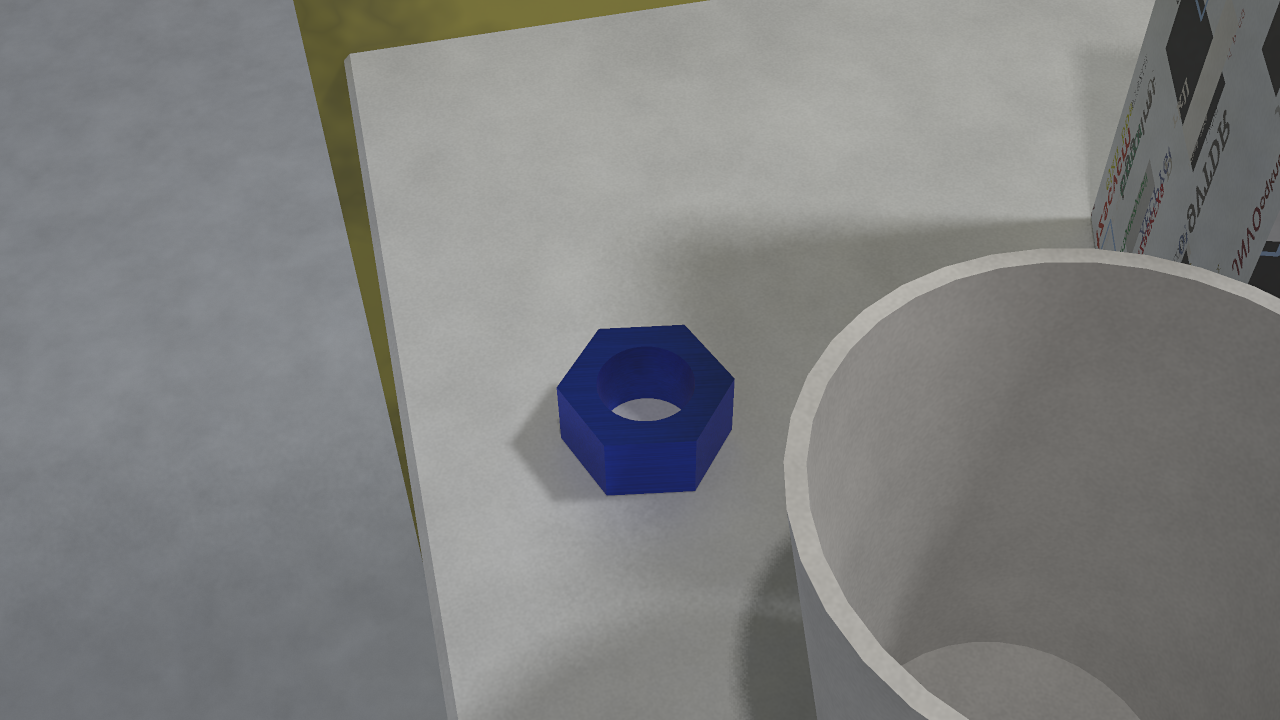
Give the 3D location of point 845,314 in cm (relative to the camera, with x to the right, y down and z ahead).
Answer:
(4.8, -1.1, 32.8)

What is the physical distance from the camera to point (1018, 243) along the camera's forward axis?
1.125ft

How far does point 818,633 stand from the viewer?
0.599ft

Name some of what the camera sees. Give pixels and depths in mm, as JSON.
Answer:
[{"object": "nut", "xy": [640, 376], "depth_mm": 306}]

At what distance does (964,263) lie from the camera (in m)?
0.210

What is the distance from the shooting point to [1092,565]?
9.70 inches

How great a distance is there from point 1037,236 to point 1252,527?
0.137 metres

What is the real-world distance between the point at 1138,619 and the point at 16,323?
1.430 m

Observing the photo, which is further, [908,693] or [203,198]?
[203,198]

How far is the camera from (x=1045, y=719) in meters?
0.254

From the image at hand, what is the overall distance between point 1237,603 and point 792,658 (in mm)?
81

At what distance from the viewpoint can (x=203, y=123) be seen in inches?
66.34

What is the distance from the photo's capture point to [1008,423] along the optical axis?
9.05 inches

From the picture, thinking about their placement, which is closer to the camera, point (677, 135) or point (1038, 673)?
point (1038, 673)

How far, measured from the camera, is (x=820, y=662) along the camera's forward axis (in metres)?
0.190

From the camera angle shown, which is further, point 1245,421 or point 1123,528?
point 1123,528

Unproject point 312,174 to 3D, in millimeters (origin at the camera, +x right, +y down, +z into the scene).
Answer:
(-376, -213, 1620)

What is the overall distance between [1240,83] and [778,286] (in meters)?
0.120
